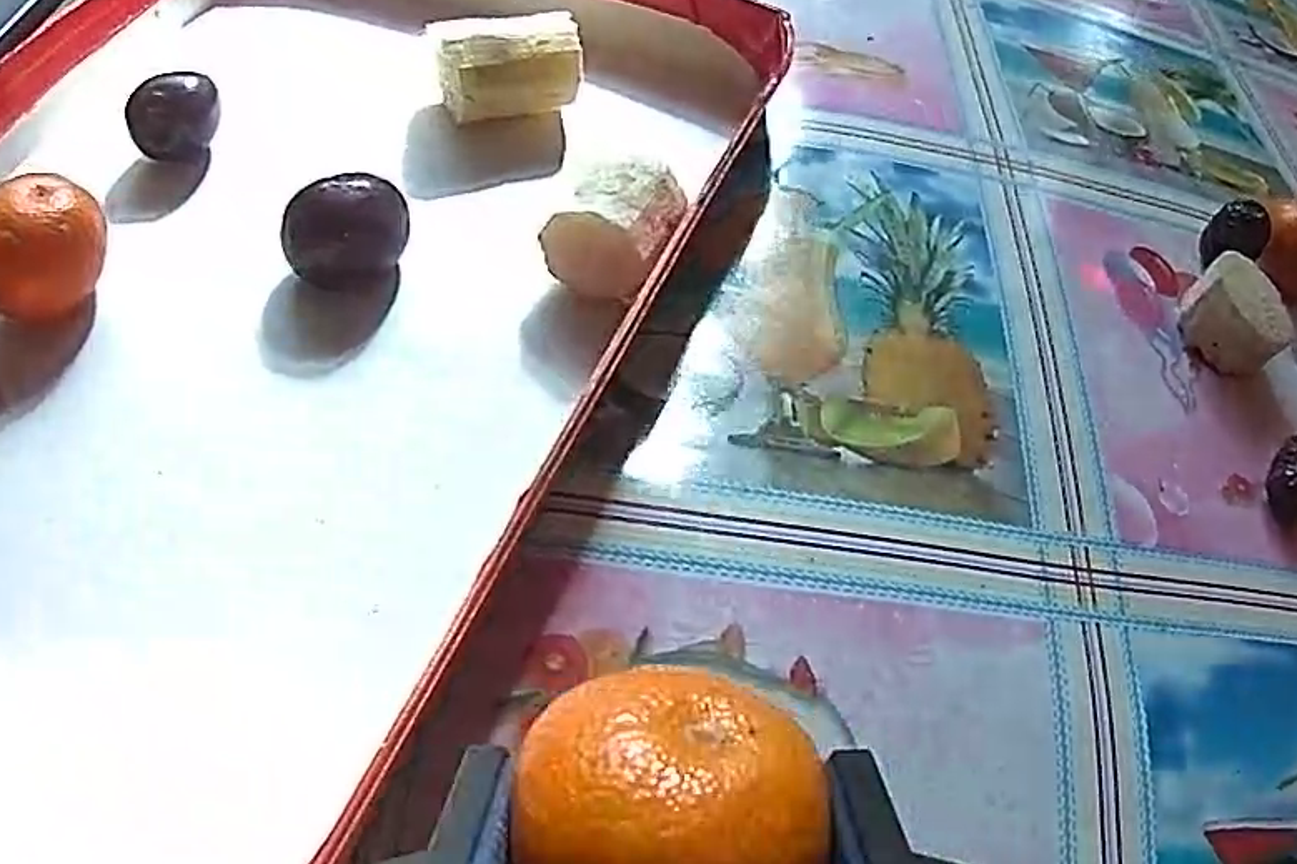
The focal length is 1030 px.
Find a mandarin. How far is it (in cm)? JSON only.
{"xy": [666, 794], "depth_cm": 10.0}
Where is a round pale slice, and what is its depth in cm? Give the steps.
Position in the image: (620, 215)
Edges: (571, 292), (650, 161)
Size in pixels = √((650 - 571)² + (292 - 161)²) = 153 px
Physical size ≈ 3.5 cm
Distance from the camera = focal length · physical size / size in pixels = 1030 · 3.5 / 153 = 23.6 cm
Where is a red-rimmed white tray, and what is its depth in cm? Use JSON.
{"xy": [120, 660], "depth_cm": 17.0}
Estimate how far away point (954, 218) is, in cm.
27.4
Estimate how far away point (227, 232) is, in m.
0.232
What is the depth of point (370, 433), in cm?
20.5
